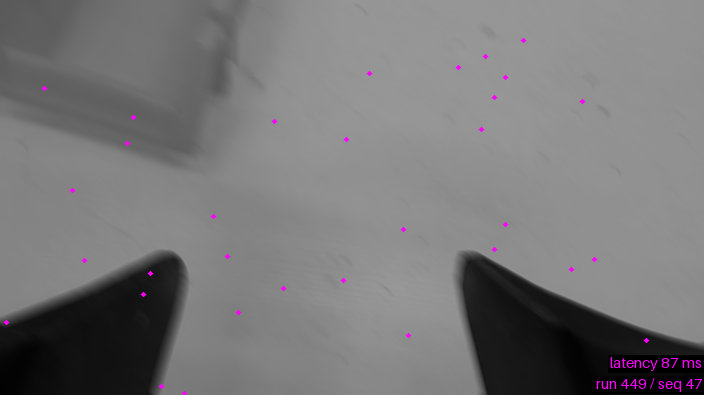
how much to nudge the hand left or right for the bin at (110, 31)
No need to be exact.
Left: 14 cm
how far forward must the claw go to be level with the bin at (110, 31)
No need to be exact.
20 cm
